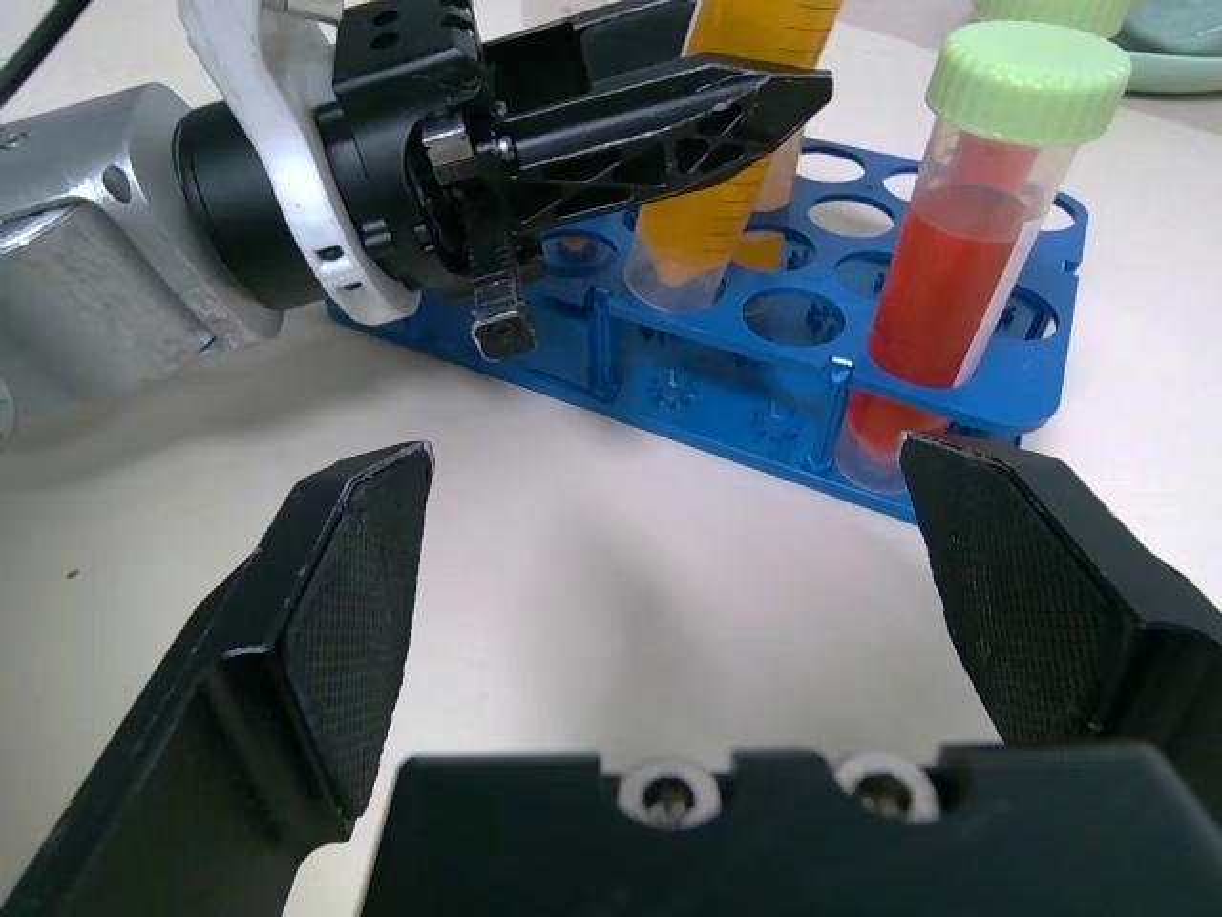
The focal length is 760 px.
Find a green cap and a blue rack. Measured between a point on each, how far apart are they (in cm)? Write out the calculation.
Green cap: pixel (1028, 85), depth ≈ 13.4 cm
Blue rack: pixel (749, 381), depth ≈ 22.9 cm
Difference across the image ≈ 5.4 cm
Depth difference = 22.9 - 13.4 = 9.5 cm
Total distance = sqrt(difference across the image^2 + depth difference^2) = sqrt(5.4^2 + 9.5^2) = 10.9 cm
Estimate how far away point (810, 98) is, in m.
0.16
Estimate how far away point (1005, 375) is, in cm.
18.6
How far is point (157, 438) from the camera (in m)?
0.23
